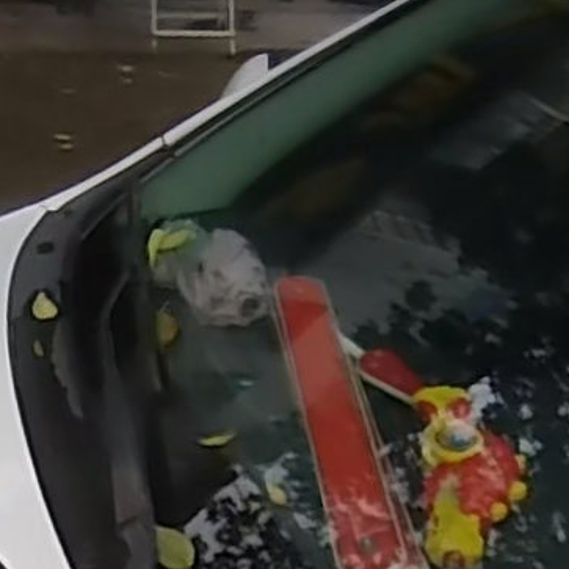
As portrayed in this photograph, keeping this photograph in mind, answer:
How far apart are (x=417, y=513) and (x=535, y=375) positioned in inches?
77.56

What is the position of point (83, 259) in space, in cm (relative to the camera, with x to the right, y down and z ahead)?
(-25.1, -3.1, 122.7)

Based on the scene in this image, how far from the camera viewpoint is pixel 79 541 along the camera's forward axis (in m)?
0.774

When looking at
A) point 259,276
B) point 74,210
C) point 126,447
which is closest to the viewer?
point 126,447

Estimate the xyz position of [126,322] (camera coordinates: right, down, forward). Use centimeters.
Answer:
(-15.8, 3.8, 98.6)

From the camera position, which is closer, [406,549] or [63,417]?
[406,549]

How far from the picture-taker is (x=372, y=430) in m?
0.879

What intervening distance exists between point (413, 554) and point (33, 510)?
0.296 metres

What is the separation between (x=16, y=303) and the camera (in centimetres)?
110.7

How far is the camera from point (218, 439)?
2.764 feet

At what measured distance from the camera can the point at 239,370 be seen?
98.4 cm

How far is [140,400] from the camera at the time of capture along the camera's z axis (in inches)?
36.33

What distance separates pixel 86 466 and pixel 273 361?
8.81 inches

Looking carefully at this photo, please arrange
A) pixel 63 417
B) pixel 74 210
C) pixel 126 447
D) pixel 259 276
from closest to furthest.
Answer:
pixel 126 447 < pixel 63 417 < pixel 259 276 < pixel 74 210

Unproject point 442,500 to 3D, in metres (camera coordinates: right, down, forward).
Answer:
(0.116, 0.159, 0.756)

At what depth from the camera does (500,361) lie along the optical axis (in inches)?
107.11

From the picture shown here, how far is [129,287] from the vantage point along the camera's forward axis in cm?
102.2

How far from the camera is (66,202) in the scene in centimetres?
132.0

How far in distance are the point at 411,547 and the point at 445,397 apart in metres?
0.157

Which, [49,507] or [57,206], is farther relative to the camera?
[57,206]

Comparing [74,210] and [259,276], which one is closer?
[259,276]

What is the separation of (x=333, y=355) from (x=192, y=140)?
1.607 ft

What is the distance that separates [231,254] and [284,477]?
1.049 ft
